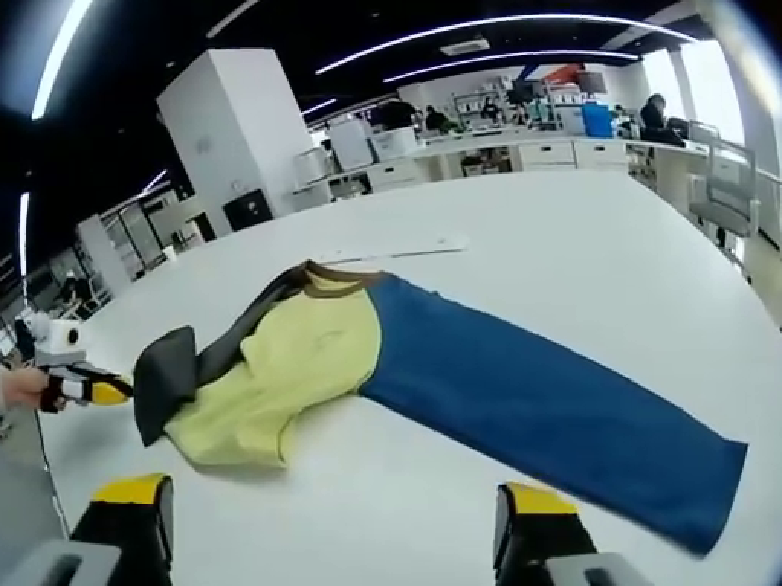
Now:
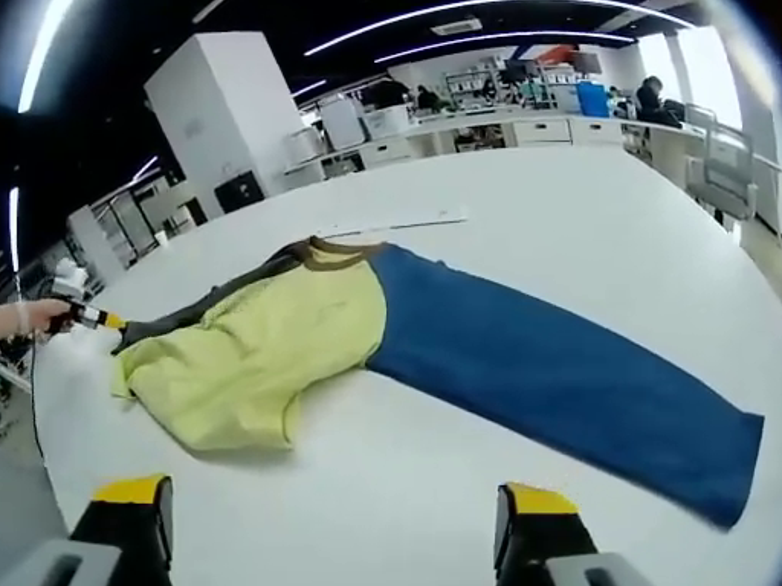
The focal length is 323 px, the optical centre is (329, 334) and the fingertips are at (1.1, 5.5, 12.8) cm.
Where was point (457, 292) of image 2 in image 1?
[450, 322]
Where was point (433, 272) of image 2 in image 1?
[428, 302]
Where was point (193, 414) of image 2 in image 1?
[197, 431]
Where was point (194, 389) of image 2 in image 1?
[199, 408]
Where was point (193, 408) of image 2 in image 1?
[197, 425]
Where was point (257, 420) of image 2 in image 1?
[254, 440]
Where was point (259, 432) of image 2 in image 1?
[255, 451]
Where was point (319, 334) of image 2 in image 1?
[317, 360]
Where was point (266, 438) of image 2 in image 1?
[262, 457]
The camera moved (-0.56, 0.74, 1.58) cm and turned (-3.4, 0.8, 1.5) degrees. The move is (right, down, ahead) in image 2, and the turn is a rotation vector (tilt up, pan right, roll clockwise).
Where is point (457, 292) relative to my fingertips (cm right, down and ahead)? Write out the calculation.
Match in image 1: (450, 322)
Lens distortion: too large to triangulate
Depth ~ 27.5 cm
Right of the camera ~ 11.6 cm
Down from the camera ~ -3.9 cm
From the fingertips = (right, down, depth) - fingertips = (11.6, -3.9, 27.5) - (1.1, 5.5, 12.8) = (10.5, -9.4, 14.7) cm
Between the fingers? no
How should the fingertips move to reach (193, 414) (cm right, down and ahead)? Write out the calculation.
Match in image 1: (197, 431)
Lens distortion: too large to triangulate
Depth ~ 25.6 cm
Right of the camera ~ -11.8 cm
Down from the camera ~ 6.9 cm
From the fingertips = (right, down, depth) - fingertips = (-11.8, 6.9, 25.6) - (1.1, 5.5, 12.8) = (-12.9, 1.4, 12.8) cm
Between the fingers? no
